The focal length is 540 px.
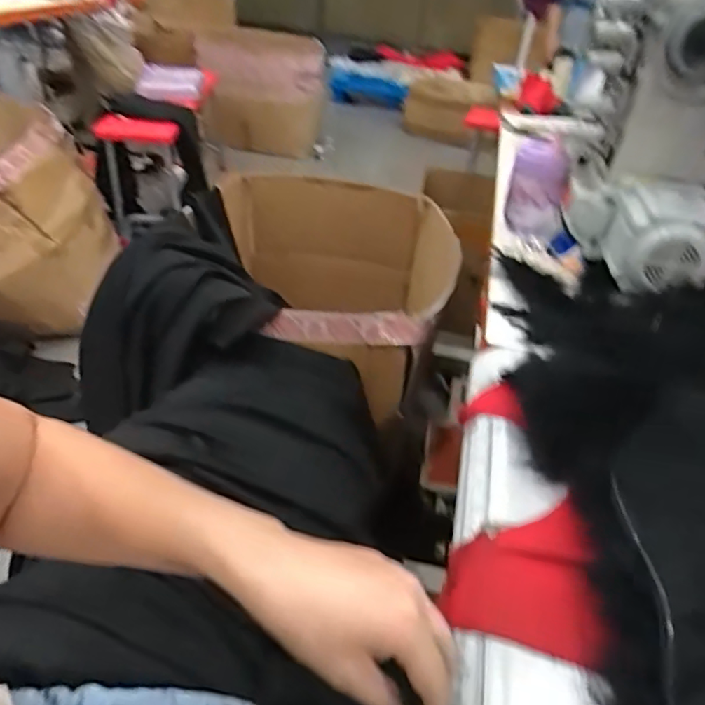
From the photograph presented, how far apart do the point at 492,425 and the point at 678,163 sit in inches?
19.23

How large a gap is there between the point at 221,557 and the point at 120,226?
87.94 inches

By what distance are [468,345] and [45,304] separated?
1274 mm

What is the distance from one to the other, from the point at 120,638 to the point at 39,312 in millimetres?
1332

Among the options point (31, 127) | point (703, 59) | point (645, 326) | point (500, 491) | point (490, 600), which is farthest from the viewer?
point (31, 127)

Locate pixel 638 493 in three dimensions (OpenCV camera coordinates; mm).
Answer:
(208, 102, 382)

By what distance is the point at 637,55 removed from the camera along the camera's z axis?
658 mm

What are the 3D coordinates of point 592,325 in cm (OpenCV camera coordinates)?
(25.5, -2.9, 56.5)

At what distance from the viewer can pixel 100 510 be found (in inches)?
13.07

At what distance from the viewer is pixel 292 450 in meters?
0.76

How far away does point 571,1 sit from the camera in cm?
146.9

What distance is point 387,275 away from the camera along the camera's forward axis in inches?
62.96

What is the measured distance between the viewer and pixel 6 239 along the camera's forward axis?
1.48m

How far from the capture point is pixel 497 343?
1.969 feet

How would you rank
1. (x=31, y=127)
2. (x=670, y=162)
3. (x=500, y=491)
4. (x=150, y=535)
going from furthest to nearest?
(x=31, y=127), (x=670, y=162), (x=500, y=491), (x=150, y=535)

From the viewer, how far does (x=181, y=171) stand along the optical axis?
2715 millimetres

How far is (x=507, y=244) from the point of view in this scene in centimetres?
79.9

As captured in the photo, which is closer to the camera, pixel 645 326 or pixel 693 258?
pixel 645 326

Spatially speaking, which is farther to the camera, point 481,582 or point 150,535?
point 481,582

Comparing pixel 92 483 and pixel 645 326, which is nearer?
pixel 92 483

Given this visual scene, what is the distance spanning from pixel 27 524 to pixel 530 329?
50.4 cm

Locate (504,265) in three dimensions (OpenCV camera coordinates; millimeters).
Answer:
(213, -121, 750)

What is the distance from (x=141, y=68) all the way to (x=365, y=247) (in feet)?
5.52
